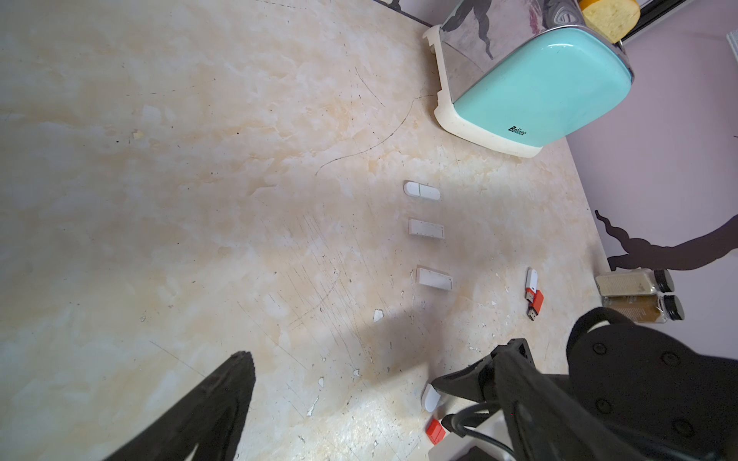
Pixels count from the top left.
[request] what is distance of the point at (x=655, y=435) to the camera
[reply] 0.115 metres
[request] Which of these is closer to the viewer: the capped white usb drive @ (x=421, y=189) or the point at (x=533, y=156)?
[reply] the capped white usb drive @ (x=421, y=189)
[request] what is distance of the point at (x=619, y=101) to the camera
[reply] 0.377 metres
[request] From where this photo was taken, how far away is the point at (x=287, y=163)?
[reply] 0.263 metres
